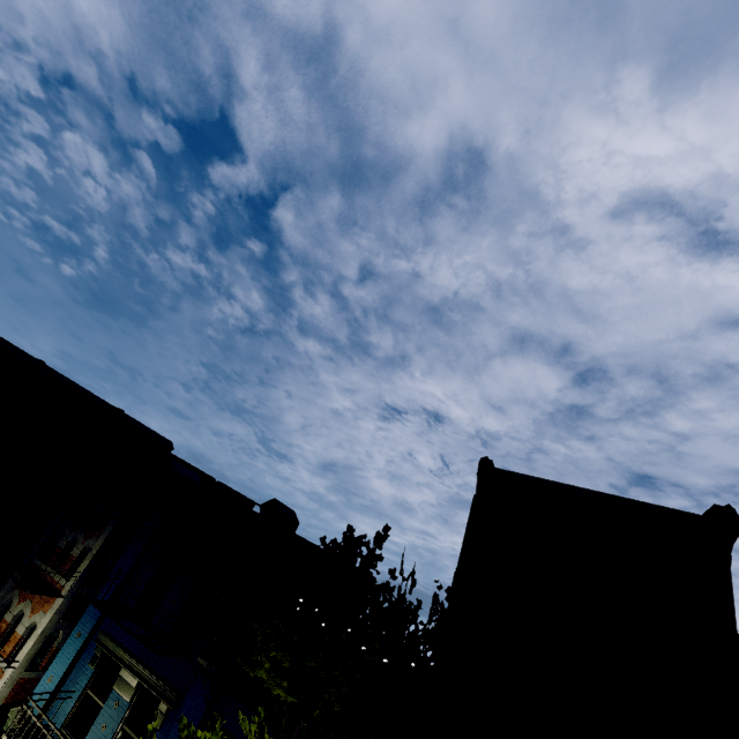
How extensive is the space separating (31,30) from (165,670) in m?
119

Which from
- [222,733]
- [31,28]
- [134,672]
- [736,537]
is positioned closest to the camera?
[222,733]

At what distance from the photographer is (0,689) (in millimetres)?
11305

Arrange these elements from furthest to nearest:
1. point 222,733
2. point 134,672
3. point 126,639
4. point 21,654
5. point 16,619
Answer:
point 16,619 > point 21,654 > point 126,639 > point 134,672 > point 222,733

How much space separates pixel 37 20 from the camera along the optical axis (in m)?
75.1

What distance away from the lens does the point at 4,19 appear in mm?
72438

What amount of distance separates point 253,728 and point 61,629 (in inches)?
423

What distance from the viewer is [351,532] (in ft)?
19.2

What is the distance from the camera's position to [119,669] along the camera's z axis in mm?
10664

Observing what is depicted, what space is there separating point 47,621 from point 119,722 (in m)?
4.80

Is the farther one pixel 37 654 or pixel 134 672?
pixel 37 654

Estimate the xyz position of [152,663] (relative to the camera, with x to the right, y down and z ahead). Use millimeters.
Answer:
(-6061, 8227, 10344)

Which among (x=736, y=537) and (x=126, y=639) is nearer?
(x=736, y=537)

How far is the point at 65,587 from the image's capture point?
1277cm

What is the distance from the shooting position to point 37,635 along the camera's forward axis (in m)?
12.0

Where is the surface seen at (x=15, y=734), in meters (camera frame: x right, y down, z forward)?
(-8.90, 9.19, 9.29)

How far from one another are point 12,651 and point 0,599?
2.20m

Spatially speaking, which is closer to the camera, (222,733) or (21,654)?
(222,733)

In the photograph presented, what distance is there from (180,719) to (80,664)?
7.96 m

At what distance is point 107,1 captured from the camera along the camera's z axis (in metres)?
78.9

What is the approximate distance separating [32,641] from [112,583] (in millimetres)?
3960

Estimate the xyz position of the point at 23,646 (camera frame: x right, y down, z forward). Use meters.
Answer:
(-11.52, 9.22, 12.31)

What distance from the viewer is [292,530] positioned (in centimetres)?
1155
